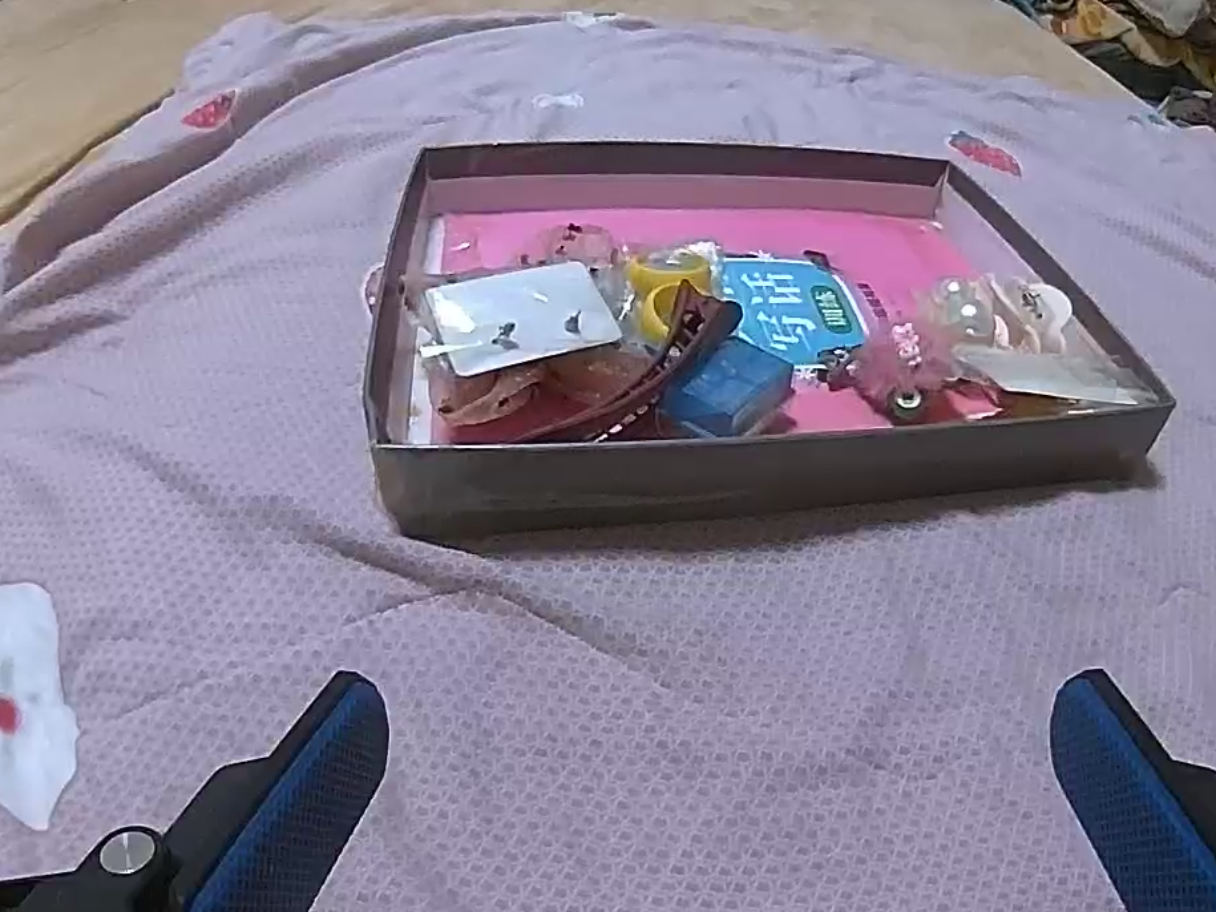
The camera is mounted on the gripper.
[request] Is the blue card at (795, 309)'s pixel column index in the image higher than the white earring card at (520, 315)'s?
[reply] yes
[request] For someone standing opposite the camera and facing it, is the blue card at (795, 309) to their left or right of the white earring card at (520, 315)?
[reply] left
